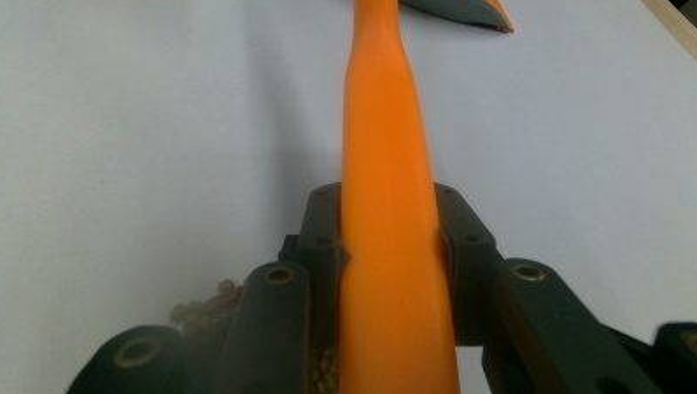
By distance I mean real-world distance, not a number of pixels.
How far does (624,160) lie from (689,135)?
0.230ft

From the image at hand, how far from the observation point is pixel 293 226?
15.2cm

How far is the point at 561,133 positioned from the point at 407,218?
0.181 metres

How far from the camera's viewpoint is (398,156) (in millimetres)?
90

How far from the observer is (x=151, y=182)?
0.494 ft

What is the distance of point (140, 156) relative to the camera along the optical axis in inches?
6.15

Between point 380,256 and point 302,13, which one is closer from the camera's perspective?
point 380,256

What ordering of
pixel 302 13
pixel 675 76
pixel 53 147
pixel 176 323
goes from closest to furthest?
pixel 176 323
pixel 53 147
pixel 302 13
pixel 675 76

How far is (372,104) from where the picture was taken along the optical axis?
0.308 feet

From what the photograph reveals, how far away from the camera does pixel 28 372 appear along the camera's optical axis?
4.34 inches

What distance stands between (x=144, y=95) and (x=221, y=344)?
15.0cm

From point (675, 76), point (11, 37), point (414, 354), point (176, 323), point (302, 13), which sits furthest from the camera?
point (675, 76)

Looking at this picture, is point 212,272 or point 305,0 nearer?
point 212,272

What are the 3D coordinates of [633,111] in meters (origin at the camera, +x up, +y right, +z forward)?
(0.056, 0.187, 0.248)

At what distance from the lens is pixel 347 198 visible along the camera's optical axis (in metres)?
0.090

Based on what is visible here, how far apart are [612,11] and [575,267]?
28.1 centimetres

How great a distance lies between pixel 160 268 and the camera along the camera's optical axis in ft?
0.436

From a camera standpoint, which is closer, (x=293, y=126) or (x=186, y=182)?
(x=186, y=182)

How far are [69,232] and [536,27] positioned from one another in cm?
31.9

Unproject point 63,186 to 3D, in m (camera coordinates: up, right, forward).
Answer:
(0.004, -0.108, 0.143)

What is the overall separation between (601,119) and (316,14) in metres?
0.191

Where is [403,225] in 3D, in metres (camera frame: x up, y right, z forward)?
(-0.006, 0.012, 0.082)

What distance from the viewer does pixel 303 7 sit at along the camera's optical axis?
239mm
